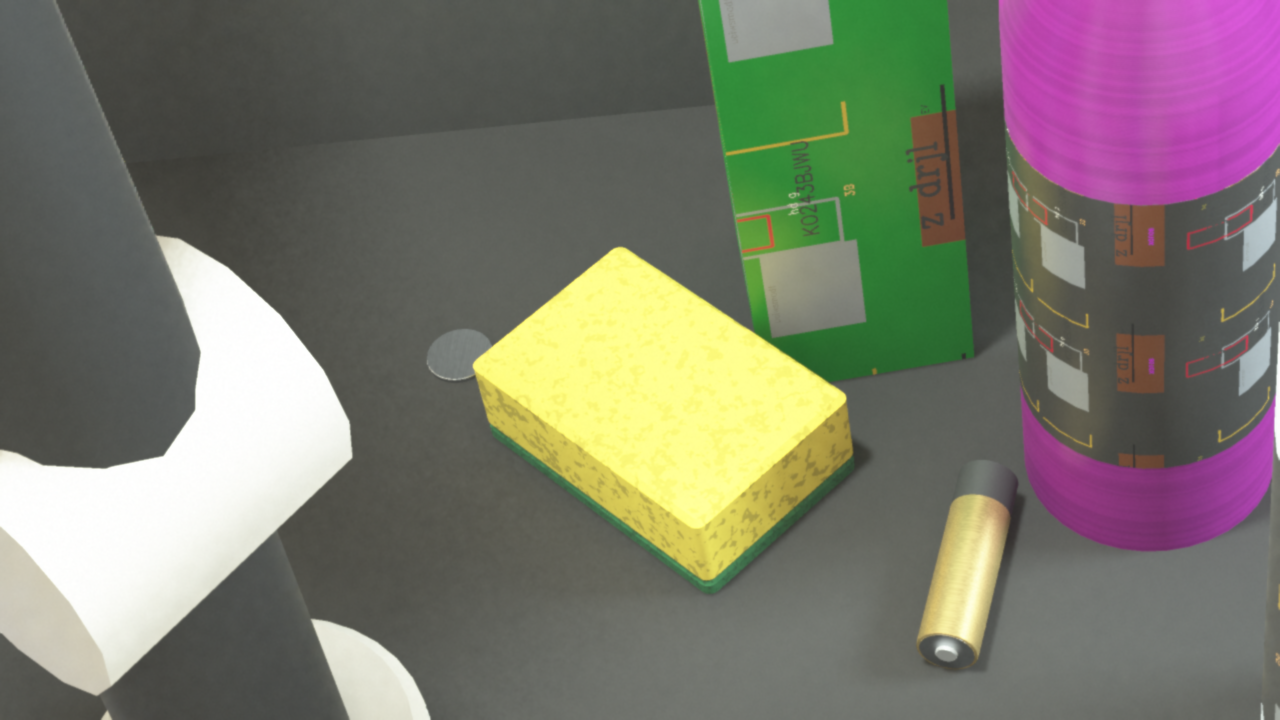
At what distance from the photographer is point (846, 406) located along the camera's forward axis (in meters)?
0.860

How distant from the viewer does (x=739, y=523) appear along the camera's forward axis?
84.7 cm

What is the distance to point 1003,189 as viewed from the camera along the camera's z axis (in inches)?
37.49

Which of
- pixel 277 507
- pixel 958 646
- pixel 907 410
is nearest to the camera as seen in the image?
pixel 277 507

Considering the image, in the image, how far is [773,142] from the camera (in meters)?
0.824

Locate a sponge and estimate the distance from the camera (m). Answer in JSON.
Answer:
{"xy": [666, 418], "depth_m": 0.860}

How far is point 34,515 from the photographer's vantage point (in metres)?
0.651

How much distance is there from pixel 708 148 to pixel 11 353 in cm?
39.8

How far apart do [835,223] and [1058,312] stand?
0.094 metres

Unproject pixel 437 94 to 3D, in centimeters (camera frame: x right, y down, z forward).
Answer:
(-7.1, -9.3, 99.5)

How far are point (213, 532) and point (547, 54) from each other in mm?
343

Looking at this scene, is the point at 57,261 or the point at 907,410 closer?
the point at 57,261

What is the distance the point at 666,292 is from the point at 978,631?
0.153 m

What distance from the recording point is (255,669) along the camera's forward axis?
2.400 ft

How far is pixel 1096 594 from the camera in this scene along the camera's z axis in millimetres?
839

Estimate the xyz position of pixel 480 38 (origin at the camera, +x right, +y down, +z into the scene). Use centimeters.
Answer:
(-5.5, -11.1, 97.4)

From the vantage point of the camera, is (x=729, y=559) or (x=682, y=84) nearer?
(x=729, y=559)

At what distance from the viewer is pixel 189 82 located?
99.0 centimetres
